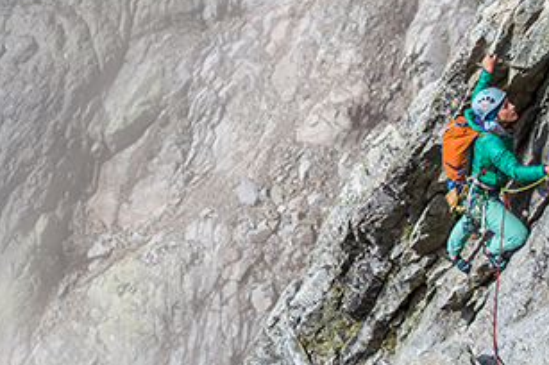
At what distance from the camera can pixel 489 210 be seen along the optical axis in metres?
6.41

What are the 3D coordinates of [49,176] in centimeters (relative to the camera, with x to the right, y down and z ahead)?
(-687, -23, 1697)

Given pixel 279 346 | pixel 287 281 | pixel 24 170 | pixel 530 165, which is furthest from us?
pixel 24 170

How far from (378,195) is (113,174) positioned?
11.5m

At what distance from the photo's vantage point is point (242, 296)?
13.9 metres

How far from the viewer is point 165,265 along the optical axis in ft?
47.8

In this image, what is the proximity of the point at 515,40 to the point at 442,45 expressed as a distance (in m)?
6.33

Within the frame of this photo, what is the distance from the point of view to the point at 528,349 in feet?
19.0

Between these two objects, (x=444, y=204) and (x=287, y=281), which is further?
(x=287, y=281)

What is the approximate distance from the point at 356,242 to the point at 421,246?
821 millimetres

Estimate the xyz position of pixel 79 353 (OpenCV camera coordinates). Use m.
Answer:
(-5.17, 4.42, 15.27)

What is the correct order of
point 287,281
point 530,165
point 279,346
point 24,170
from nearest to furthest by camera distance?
point 530,165
point 279,346
point 287,281
point 24,170

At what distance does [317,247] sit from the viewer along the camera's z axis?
865 cm

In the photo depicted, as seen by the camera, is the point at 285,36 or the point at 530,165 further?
the point at 285,36

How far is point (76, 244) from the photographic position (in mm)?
16970

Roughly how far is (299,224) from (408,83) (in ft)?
13.6

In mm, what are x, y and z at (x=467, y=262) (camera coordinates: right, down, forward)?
(2196, 874, 6906)

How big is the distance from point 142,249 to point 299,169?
481 cm

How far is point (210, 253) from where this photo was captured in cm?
1424

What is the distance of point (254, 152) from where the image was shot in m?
14.9

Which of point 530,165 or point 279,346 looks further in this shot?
point 279,346

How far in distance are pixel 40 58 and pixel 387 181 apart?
1372cm

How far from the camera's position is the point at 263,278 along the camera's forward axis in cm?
1378
